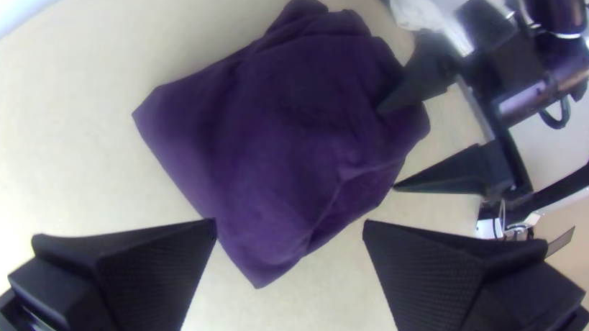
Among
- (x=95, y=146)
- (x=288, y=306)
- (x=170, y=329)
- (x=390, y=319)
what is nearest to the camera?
(x=170, y=329)

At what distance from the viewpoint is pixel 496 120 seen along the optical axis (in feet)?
0.430

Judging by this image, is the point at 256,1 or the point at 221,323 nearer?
the point at 221,323

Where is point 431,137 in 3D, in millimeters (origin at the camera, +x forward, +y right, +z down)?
(373, 233, -48)

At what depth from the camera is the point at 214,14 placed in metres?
0.223

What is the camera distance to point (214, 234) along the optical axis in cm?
11.0

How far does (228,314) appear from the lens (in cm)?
17.2

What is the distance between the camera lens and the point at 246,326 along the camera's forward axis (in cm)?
17.7

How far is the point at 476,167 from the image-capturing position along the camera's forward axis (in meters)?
0.137

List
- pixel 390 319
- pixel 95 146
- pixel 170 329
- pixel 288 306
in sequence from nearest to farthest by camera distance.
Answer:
1. pixel 170 329
2. pixel 95 146
3. pixel 288 306
4. pixel 390 319

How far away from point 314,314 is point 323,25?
27.8cm

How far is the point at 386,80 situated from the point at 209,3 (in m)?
0.210

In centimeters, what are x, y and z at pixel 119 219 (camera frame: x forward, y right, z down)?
(14.9, -13.0, 4.1)

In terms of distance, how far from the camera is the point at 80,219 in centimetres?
13.2

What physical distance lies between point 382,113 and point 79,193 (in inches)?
10.43

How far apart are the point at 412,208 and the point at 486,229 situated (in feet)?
0.945

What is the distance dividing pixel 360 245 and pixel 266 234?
132 mm

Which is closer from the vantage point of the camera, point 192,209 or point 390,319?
point 192,209

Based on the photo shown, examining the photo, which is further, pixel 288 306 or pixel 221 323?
pixel 288 306

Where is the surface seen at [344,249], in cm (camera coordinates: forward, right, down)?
(24.0, 5.2, 8.5)

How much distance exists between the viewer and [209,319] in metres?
0.164

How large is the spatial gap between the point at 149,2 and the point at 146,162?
0.177 meters

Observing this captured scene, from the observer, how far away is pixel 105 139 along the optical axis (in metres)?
0.153
